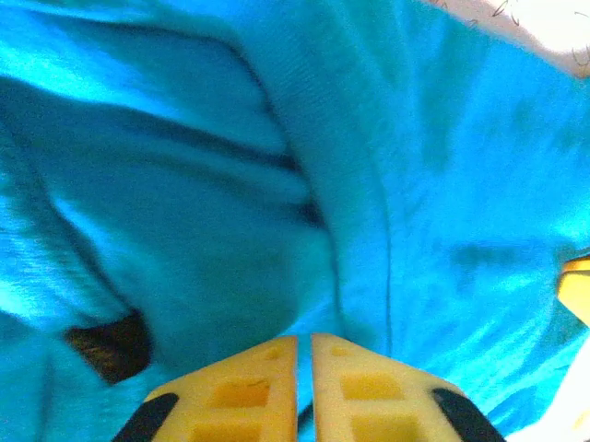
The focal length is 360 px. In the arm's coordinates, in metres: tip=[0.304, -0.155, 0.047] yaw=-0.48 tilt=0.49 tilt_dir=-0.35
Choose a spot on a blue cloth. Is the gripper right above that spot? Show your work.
Blue cloth: at (251, 172)
Going straight down, the gripper lands at: (291, 334)
Error right in the image ≈ -0.006 m
Error up in the image ≈ 0.046 m
Image right, in the arm's axes = (cos(yaw), sin(yaw)) = (cos(-0.48), sin(-0.48)) = (0.887, -0.462)
Image up, in the arm's axes = (-sin(yaw), cos(yaw)) = (0.462, 0.887)
Move = error right × image right + error up × image up = -0.006 × (0.887, -0.462) + 0.046 × (0.462, 0.887) = (0.016, 0.044) m
Goal = tip + move = (0.304, -0.155) + (0.016, 0.044) = (0.320, -0.111) m
Length of the move = √(0.016² + 0.044²) = 0.047 m
Lined up (within 0.02 m)? 0.047 ≥ 0.02, so no
